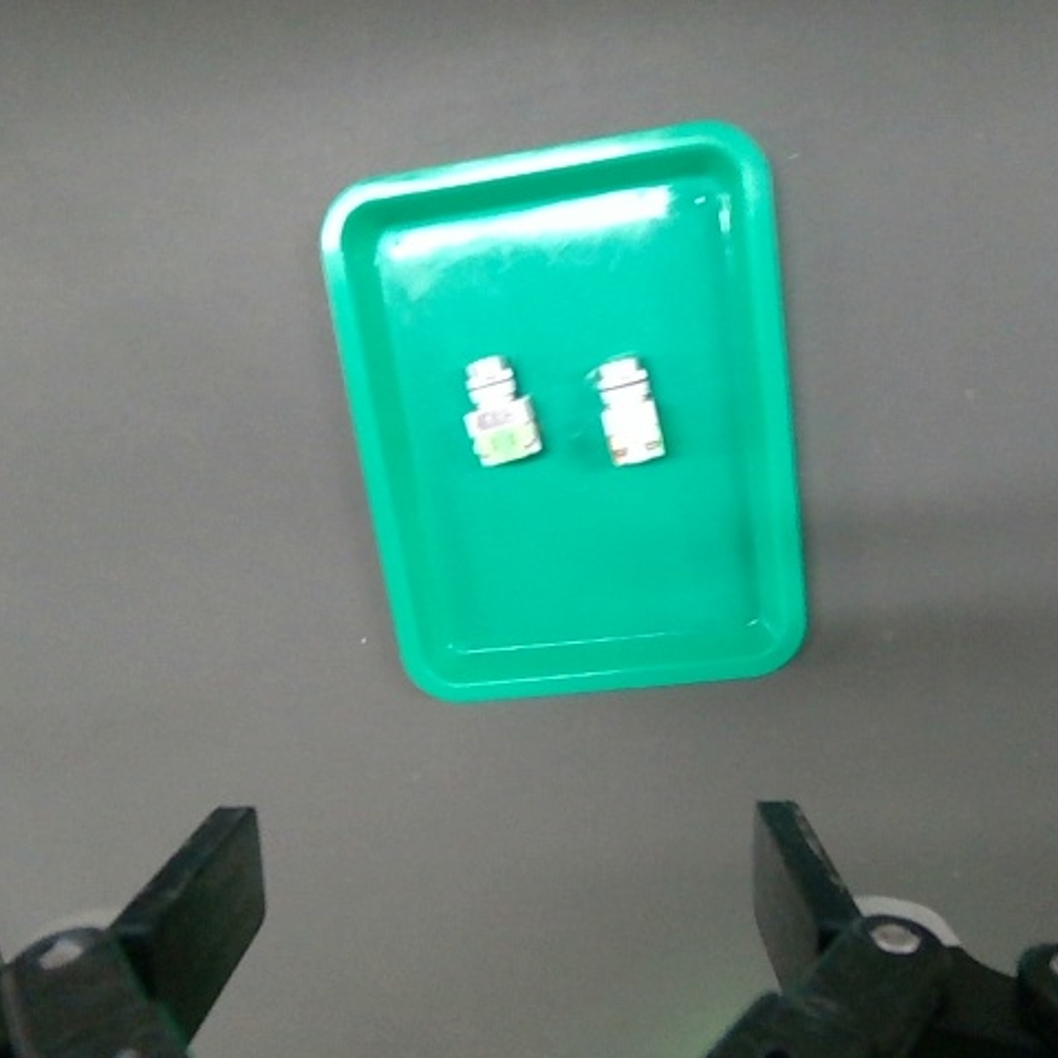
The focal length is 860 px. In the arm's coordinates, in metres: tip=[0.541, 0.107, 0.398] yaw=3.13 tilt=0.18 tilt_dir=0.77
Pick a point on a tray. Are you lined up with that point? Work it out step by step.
Tray: pixel (560, 571)
Going straight down, the gripper lands at: (629, 500)
Offset right in the image ≈ -0.045 m
Offset up in the image ≈ -0.049 m
Image right, in the arm's axes = (cos(yaw), sin(yaw)) = (cos(3.13), sin(3.13)) = (-1.000, 0.012)
Image up, in the arm's axes = (-sin(yaw), cos(yaw)) = (-0.012, -1.000)
Move = offset right × image right + offset up × image up = -0.045 × (-1.000, 0.012) + (-0.049) × (-0.012, -1.000) = (0.046, 0.048) m
Target = tip + move = (0.541, 0.107) + (0.046, 0.048) = (0.587, 0.155) m
Distance to move = √(0.046² + 0.048²) = 0.066 m
Lined up (within 0.02 m)? 0.066 ≥ 0.02, so no
